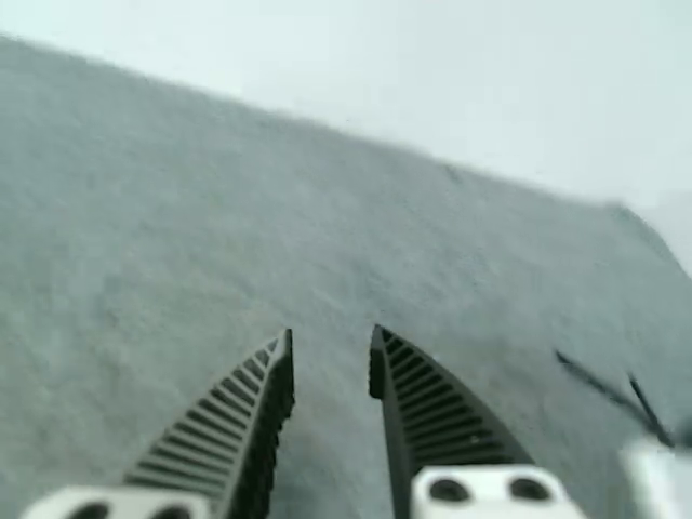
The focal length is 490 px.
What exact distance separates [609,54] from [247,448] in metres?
0.47

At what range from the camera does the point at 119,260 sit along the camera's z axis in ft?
0.69

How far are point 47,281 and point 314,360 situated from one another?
0.12 m

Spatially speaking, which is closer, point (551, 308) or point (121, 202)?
point (121, 202)

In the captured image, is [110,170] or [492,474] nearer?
[492,474]

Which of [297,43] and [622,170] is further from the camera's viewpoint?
[622,170]

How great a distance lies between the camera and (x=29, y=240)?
0.20 meters

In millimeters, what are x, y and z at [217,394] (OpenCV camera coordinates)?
(-25, 29, 104)

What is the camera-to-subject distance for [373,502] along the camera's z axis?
0.672ft

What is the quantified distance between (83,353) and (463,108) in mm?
366

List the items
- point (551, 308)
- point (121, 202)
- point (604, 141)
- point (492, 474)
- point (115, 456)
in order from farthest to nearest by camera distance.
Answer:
point (604, 141)
point (551, 308)
point (121, 202)
point (115, 456)
point (492, 474)

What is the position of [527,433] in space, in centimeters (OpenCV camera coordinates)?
(10.2, 9.4, 26.2)

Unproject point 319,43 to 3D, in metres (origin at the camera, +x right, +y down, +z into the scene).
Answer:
(-0.012, -0.163, 0.377)

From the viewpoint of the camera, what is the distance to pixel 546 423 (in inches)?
10.78

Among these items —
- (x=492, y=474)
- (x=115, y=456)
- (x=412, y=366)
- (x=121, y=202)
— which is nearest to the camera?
(x=492, y=474)

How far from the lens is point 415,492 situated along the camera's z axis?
0.07m

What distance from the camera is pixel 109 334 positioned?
19.0 cm

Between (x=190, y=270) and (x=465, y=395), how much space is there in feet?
0.52

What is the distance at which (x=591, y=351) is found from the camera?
0.33 meters

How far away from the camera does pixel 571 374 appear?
30.8 centimetres

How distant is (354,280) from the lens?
272mm

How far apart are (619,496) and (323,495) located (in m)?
0.18

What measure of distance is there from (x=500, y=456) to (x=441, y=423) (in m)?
0.01
